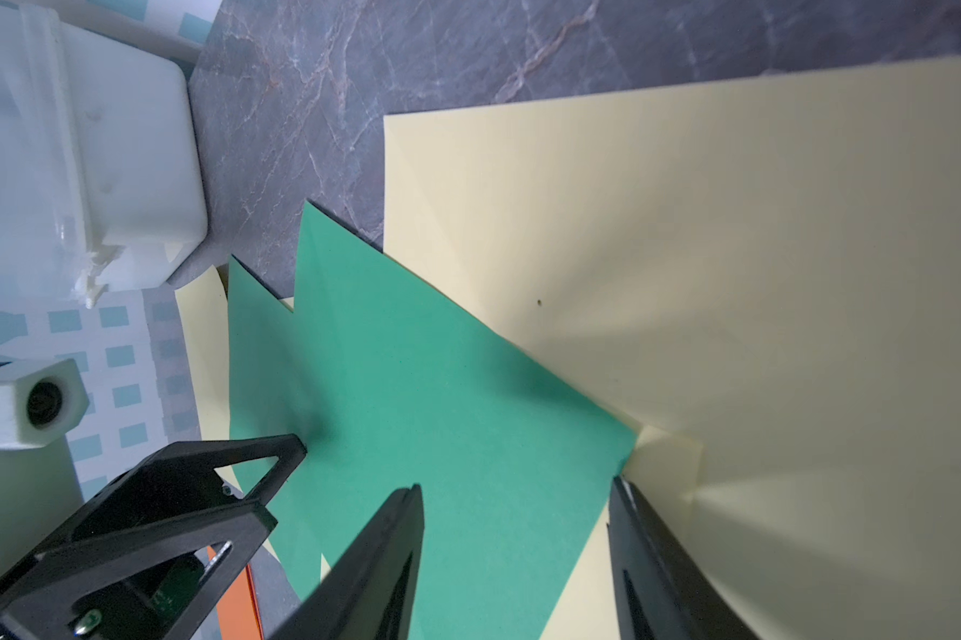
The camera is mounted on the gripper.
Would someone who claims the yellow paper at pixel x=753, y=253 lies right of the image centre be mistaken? No
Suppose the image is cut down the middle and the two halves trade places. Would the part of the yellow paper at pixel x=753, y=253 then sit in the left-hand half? Yes
